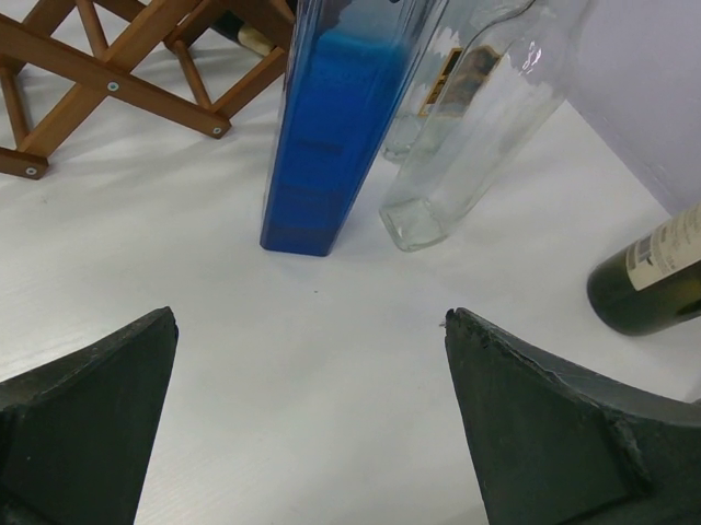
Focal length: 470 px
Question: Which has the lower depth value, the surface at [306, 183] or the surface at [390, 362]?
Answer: surface at [306, 183]

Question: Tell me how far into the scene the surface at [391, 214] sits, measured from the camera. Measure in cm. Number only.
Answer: 42.8

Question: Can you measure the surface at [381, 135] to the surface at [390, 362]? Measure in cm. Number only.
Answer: 18.1

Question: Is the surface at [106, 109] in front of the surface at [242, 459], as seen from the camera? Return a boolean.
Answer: false

